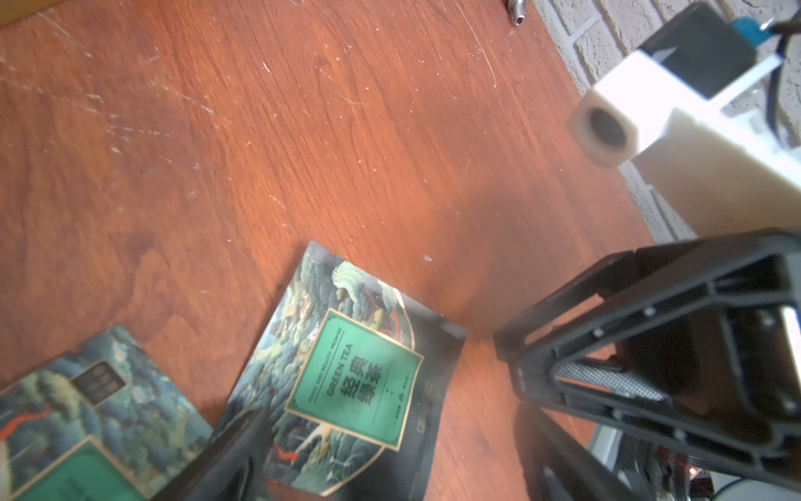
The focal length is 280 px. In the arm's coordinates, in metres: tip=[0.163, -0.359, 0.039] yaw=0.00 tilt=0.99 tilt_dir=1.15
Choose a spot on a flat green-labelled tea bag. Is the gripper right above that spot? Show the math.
Flat green-labelled tea bag: pixel (355, 377)
Going straight down, the gripper lands at: (357, 410)
Offset right in the picture ~ -0.002 m
Offset up in the picture ~ 0.013 m
Picture right, in the arm's axes = (cos(yaw), sin(yaw)) = (cos(0.00), sin(0.00)) = (1.000, 0.000)
Picture up, in the arm's axes = (-sin(yaw), cos(yaw)) = (0.000, 1.000)
Move = offset right * picture right + offset up * picture up = -0.002 * (1.000, 0.000) + 0.013 * (0.000, 1.000) = (-0.002, 0.013) m
New position = tip + move = (0.163, -0.359) + (-0.002, 0.013) = (0.161, -0.346) m
Distance to move = sqrt((-0.002)**2 + 0.013**2) = 0.013 m
Lined up (within 0.02 m)? 0.013 < 0.02, so yes
